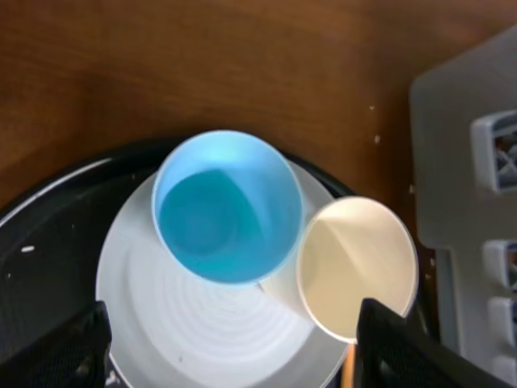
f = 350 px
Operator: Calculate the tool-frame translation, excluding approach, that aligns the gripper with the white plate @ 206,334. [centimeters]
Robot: To line the gripper up with the white plate @ 206,334 in its own frame, it should move 2.1cm to the left and 12.2cm down.
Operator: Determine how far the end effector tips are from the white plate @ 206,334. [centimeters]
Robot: Around 16.1cm to the white plate @ 206,334.
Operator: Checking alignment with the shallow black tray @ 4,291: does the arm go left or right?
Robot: The answer is left.
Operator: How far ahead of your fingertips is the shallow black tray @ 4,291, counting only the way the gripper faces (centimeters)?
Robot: It's 9.3cm.
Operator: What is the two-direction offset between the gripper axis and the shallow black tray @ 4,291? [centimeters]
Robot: It's 14.1cm to the left and 7.4cm down in the gripper's frame.
